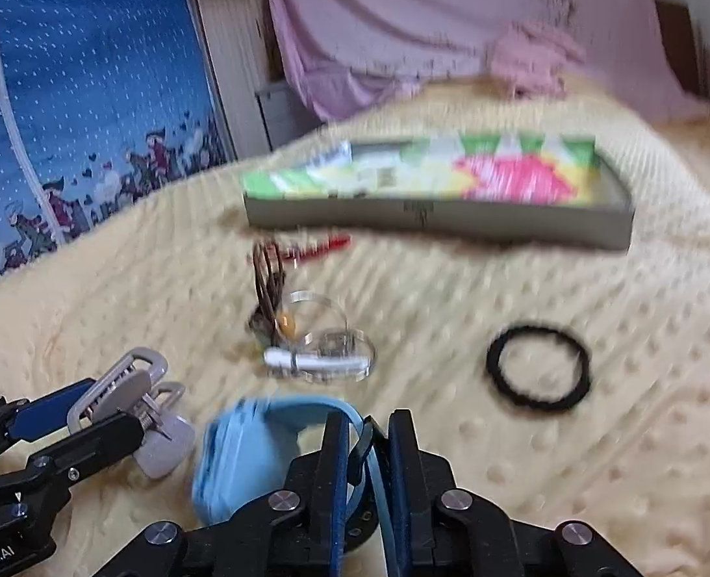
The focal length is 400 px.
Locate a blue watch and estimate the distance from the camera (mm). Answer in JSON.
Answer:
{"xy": [242, 461], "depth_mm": 118}

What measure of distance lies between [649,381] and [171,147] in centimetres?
125.3

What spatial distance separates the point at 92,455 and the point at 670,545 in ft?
0.731

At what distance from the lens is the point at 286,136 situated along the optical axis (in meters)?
1.583

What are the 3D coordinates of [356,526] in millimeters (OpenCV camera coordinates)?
(0, 68, 100)

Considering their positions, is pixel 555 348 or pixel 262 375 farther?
pixel 262 375

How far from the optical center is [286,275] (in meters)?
0.285

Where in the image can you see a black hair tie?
[541, 367]

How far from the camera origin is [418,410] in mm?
156

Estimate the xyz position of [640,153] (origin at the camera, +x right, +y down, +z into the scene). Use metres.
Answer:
(0.436, -0.219, 0.474)

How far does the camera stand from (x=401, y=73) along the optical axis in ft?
4.245

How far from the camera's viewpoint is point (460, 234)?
0.295 m

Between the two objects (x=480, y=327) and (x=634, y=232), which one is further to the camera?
(x=634, y=232)

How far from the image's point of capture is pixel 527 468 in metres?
0.129

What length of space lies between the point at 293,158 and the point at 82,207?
2.081ft

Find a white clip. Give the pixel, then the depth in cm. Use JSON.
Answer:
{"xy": [316, 361], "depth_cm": 21.3}

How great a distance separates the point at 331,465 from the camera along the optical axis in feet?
0.281

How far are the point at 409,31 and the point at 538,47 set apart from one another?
1.682ft

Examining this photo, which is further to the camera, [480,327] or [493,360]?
[480,327]

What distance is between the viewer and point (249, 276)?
0.957 feet
